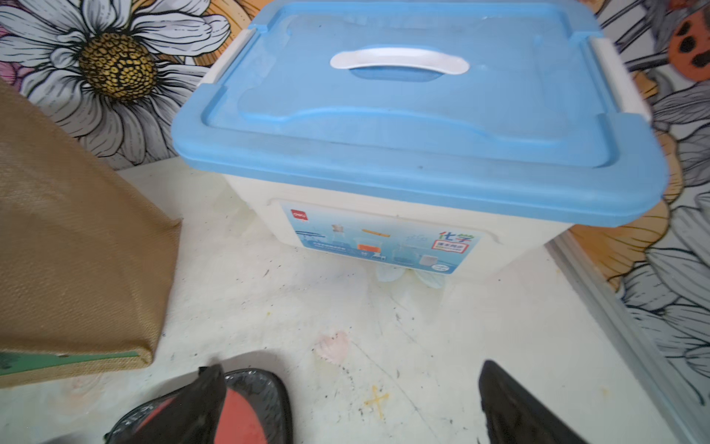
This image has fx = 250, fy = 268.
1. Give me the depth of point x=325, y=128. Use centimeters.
Somewhere near 18.1 cm.
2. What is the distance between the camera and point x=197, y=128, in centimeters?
I'd say 18.7 cm.
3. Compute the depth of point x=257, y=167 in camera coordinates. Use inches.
Depth: 6.9 in.
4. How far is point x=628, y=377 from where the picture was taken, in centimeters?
Looks like 24.6 cm.
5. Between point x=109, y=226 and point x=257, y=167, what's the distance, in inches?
It comes to 7.6 in.
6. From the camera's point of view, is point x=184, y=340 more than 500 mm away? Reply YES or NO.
NO.
